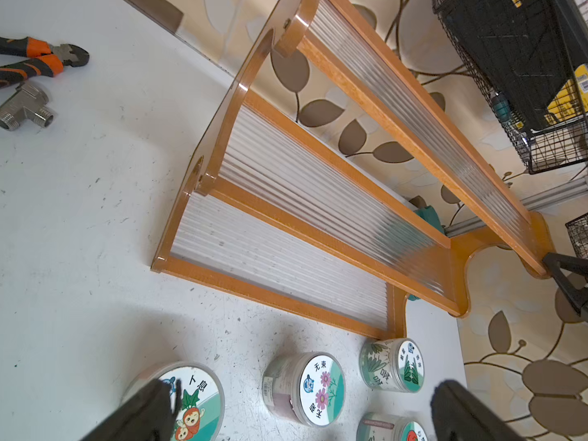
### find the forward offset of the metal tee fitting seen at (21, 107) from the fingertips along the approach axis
267mm

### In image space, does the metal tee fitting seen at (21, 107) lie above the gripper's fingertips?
yes

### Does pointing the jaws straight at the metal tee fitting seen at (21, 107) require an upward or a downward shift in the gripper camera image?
up

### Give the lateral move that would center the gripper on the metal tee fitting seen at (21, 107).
310mm left

